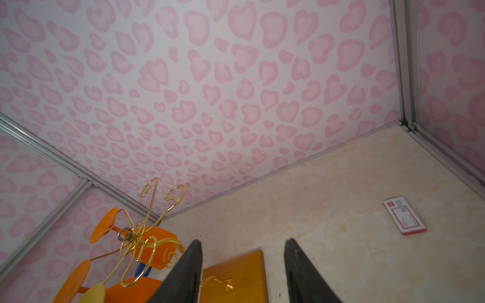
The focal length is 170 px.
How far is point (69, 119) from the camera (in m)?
0.63
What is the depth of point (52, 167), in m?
0.71
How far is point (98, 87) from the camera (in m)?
0.55
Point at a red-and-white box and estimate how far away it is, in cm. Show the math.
Location: (410, 224)
Edge pixels: (395, 222), (413, 211)
Size in the image = sqrt((413 - 395)^2 + (222 - 211)^2) = 21 px
True size ≈ 4.3 cm
Depth = focal length * true size / size in the image = 170 * 4.3 / 21 = 34.8 cm
